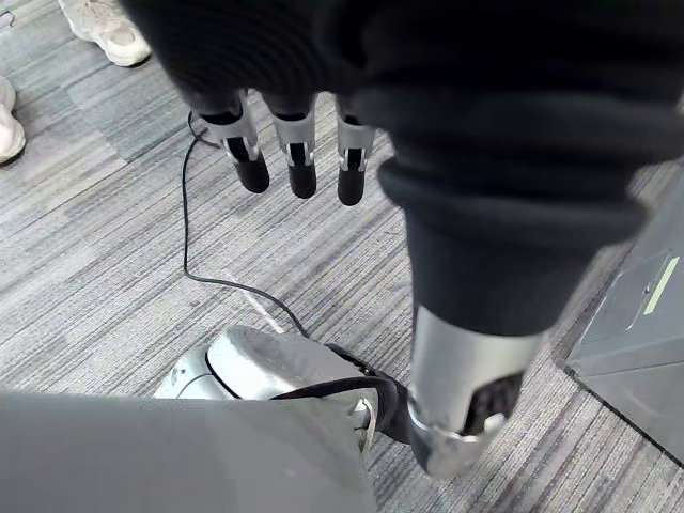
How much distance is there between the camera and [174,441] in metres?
0.084

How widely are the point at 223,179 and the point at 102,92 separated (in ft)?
1.241

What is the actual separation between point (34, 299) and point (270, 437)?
647 millimetres

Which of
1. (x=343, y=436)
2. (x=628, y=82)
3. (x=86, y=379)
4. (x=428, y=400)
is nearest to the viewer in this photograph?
(x=628, y=82)

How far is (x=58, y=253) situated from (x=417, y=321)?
2.359 feet

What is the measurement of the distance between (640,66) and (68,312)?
69.5 centimetres

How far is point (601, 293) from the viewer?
53.7 cm

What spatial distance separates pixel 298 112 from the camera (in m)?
0.150

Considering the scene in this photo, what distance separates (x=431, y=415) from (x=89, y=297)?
0.629 meters

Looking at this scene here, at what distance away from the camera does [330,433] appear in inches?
5.51

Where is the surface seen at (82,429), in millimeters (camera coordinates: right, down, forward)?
(-59, 35, 71)

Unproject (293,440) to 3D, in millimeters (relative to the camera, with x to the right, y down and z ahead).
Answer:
(-20, 64, 119)

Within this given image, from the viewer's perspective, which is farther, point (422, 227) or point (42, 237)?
point (42, 237)

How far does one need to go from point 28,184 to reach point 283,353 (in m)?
0.736

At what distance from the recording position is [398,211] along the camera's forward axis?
0.602 metres

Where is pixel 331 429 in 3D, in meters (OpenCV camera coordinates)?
(-0.008, 0.072, 0.144)

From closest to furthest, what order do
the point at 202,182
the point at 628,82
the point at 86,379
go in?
1. the point at 628,82
2. the point at 86,379
3. the point at 202,182

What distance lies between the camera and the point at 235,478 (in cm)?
8.8

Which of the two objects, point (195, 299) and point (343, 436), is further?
point (195, 299)

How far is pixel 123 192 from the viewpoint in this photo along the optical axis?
0.609 metres

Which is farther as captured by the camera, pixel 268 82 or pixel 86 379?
pixel 86 379

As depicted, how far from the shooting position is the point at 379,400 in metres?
0.260

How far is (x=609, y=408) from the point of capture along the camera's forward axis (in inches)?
18.48
